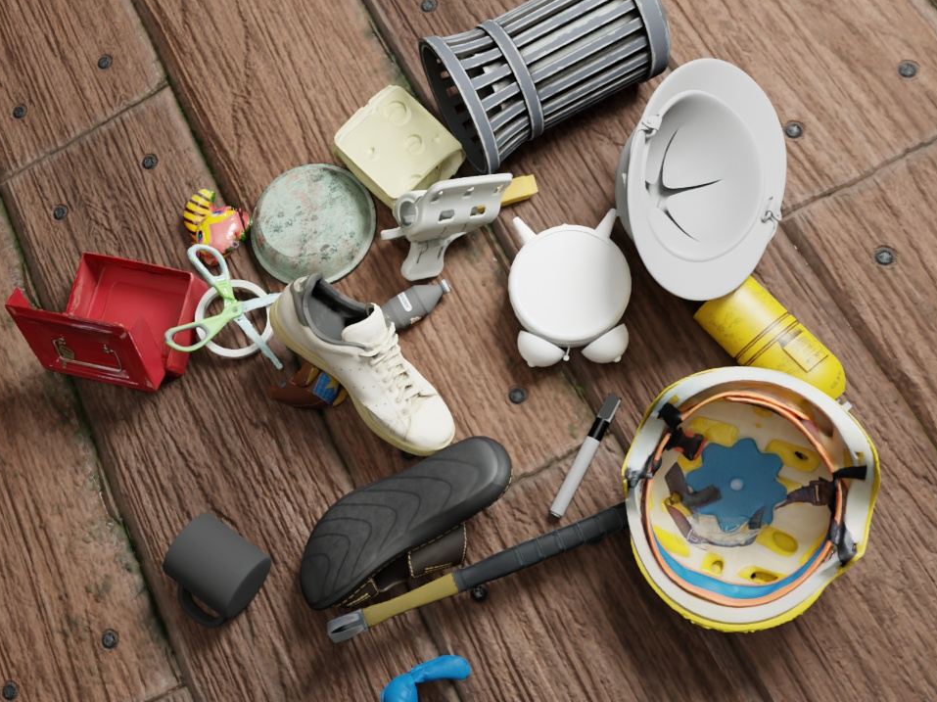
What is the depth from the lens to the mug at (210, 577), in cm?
97.2
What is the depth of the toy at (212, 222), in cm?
107.5
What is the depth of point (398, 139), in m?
0.984
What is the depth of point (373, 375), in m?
0.896
